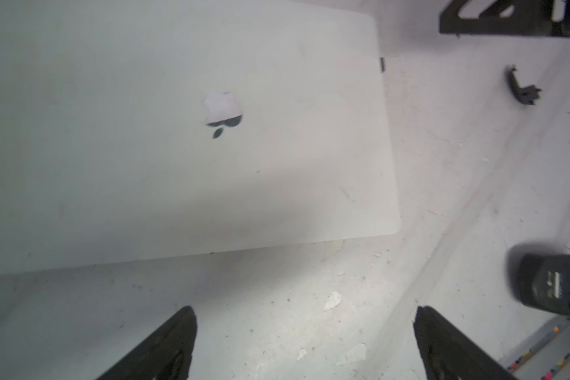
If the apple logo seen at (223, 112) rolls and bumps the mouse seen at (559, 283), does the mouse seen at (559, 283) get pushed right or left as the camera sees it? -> right
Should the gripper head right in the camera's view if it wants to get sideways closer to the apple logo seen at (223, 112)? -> no
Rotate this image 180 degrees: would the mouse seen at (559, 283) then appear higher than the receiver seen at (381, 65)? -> yes
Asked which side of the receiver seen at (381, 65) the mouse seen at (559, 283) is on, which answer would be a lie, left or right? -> left
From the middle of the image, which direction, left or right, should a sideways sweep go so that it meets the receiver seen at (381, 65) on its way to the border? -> right
